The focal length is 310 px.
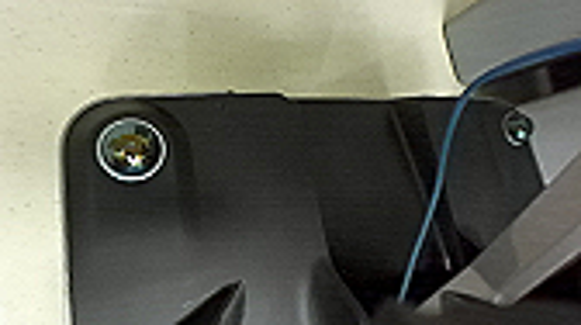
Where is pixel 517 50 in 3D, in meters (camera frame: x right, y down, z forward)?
(0.546, -0.270, 0.754)

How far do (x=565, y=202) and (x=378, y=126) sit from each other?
26.9 cm

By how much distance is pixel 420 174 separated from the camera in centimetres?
43.7

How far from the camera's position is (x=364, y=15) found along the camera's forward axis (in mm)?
794

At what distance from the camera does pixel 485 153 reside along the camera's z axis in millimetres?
464

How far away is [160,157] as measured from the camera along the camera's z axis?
270 mm

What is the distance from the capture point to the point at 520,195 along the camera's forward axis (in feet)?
1.561

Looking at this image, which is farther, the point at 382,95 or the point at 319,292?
the point at 382,95

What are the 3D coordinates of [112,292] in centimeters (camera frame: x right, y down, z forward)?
(-14.0, 10.3, 24.7)

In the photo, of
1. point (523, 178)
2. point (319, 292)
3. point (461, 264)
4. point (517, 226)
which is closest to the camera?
point (517, 226)

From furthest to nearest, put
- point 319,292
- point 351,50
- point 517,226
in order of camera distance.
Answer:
point 351,50, point 319,292, point 517,226

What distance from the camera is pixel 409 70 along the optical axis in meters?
0.834

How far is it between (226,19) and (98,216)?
1.671 ft

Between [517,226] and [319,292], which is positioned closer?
[517,226]

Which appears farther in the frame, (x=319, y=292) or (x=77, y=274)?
(x=319, y=292)

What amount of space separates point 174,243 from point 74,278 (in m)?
0.074

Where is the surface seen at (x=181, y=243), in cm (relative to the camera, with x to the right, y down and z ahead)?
(-9.4, 7.0, 27.1)

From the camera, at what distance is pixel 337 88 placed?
2.399ft

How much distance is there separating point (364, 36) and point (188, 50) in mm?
438

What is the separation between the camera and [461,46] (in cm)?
86.4

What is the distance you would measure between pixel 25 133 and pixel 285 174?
0.422 meters

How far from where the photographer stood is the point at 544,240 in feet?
0.639

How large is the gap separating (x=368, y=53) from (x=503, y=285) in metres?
0.675
